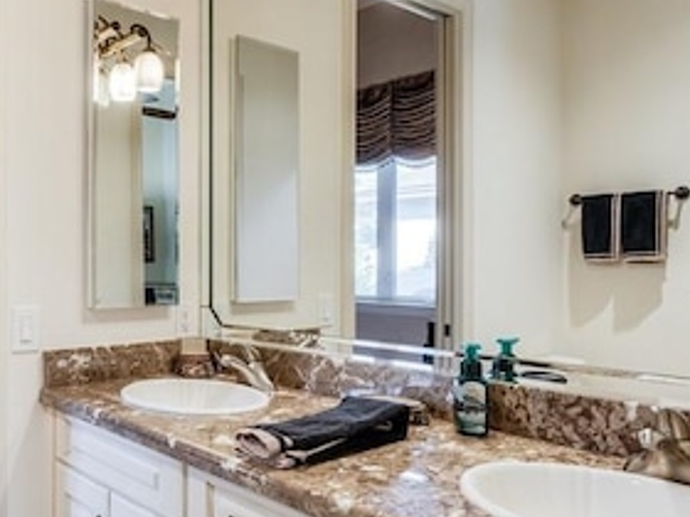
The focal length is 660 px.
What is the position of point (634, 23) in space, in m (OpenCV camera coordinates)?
(0.54, -0.46, 1.49)

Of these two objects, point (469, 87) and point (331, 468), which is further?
point (469, 87)

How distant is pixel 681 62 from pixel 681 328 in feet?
1.64

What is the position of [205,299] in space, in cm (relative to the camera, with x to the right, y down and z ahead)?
(-47, 13, 211)

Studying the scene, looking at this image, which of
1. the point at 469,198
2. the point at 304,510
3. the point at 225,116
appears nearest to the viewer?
the point at 304,510

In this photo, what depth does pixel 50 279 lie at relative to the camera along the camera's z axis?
1.69 meters

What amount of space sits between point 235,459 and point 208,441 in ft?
0.38

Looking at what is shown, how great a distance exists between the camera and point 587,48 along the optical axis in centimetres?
154

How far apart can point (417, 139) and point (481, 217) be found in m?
0.28

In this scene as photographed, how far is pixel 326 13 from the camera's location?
1.97m

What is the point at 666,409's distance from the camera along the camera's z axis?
134 cm

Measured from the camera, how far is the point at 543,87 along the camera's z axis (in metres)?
1.60

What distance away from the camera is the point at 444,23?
1737 mm

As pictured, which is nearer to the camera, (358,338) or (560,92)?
(560,92)

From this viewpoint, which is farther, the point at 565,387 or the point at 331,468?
the point at 565,387

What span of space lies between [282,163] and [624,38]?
95 cm

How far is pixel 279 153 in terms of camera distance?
209 cm

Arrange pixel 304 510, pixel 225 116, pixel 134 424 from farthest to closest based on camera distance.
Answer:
pixel 225 116 > pixel 134 424 > pixel 304 510

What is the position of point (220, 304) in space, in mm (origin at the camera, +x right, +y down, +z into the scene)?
(-417, 150, 2121)

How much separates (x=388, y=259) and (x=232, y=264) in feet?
1.80

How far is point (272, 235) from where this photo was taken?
6.87 feet

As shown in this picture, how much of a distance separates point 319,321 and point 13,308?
0.87m

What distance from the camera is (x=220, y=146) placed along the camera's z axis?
2139mm
